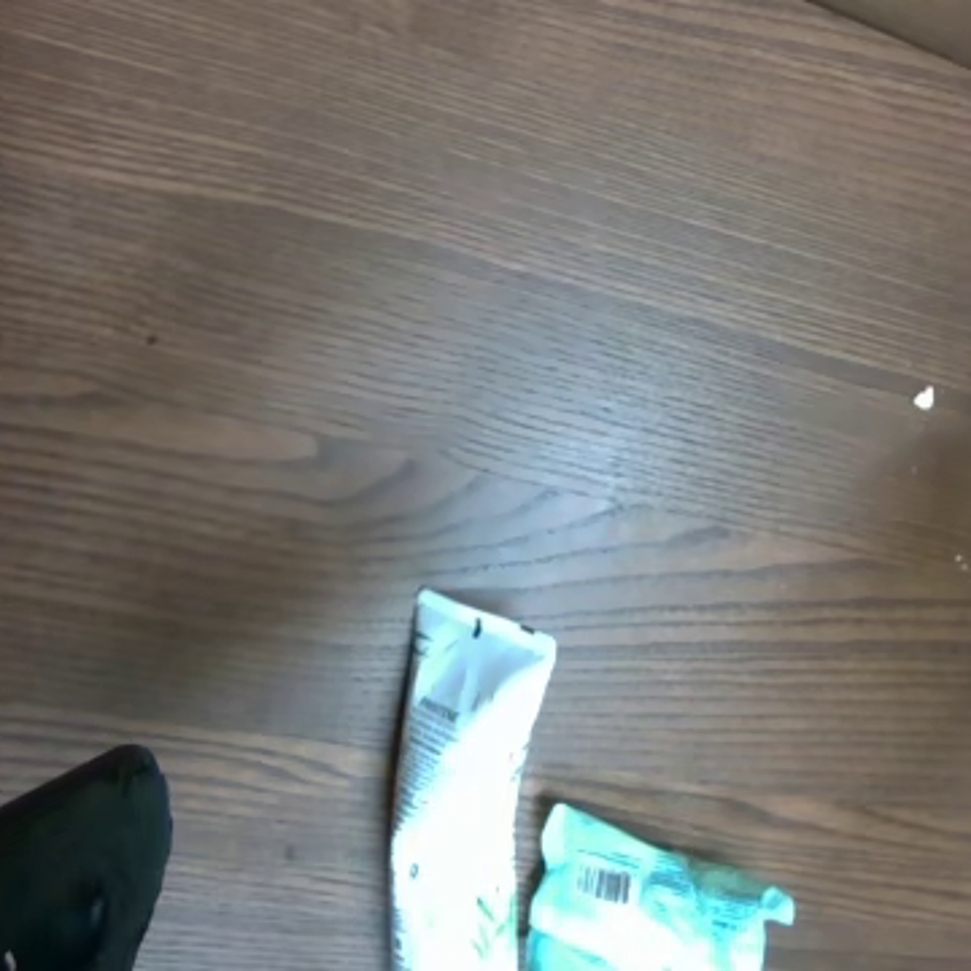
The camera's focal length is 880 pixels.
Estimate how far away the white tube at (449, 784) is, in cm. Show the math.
Real size ≈ 4.7 cm
Edge pixels: (396, 778), (517, 792)
Apparent size = √((517 − 396)² + (792 − 778)²) = 122 px
Distance from the camera = focal length × real size ÷ apparent size = 880 × 4.7 ÷ 122 = 33.9 cm
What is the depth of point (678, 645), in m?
0.405
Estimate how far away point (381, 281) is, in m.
0.365
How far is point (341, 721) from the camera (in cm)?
36.3
